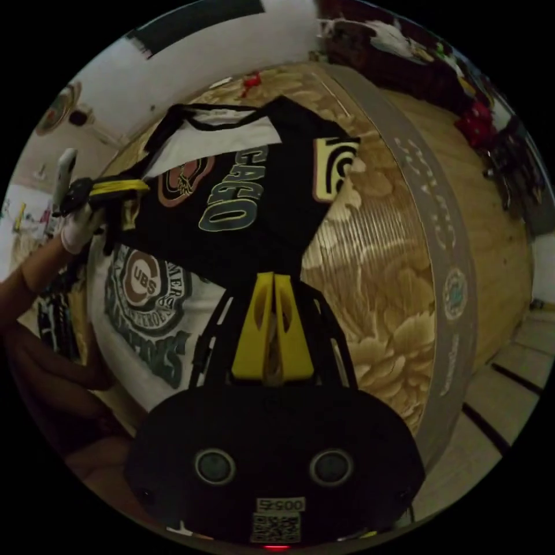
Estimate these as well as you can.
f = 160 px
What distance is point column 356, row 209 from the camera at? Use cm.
17.2 cm

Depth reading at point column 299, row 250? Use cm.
18.4 cm

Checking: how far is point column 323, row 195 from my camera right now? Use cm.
17.8 cm

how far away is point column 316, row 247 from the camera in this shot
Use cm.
18.1 cm

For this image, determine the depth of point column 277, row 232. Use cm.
18.7 cm

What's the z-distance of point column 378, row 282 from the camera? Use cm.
16.7 cm

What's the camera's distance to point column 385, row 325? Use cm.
16.5 cm

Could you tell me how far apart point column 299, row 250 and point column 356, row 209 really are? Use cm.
8.9 cm

